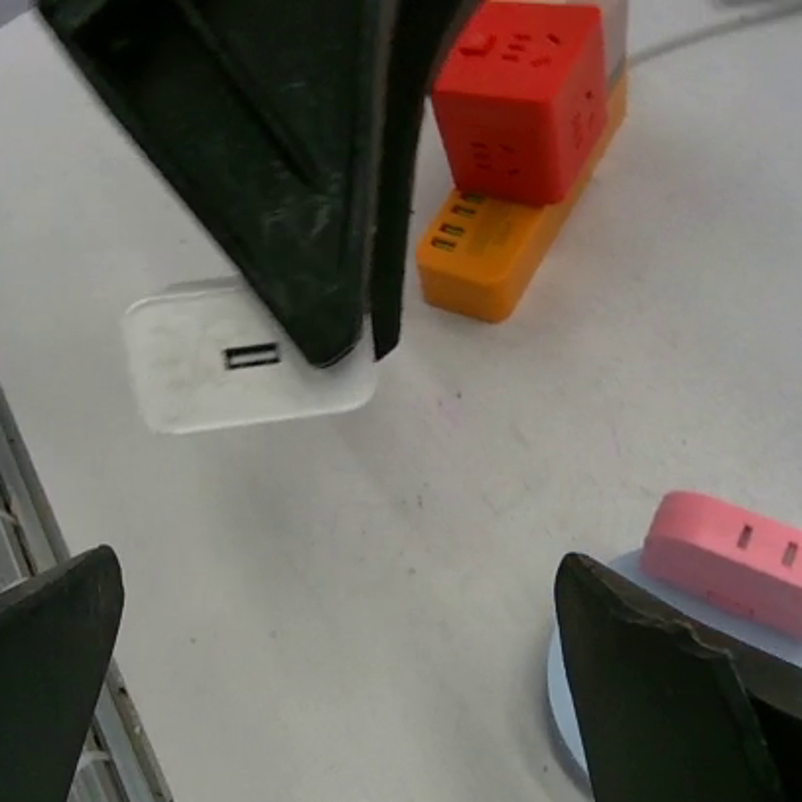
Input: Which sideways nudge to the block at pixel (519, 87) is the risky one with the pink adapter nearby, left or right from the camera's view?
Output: right
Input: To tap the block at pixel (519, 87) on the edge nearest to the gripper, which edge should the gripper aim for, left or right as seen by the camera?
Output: left
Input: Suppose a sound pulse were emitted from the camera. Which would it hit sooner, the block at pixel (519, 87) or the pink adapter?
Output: the pink adapter
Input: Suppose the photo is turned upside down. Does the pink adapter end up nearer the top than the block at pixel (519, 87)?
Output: yes
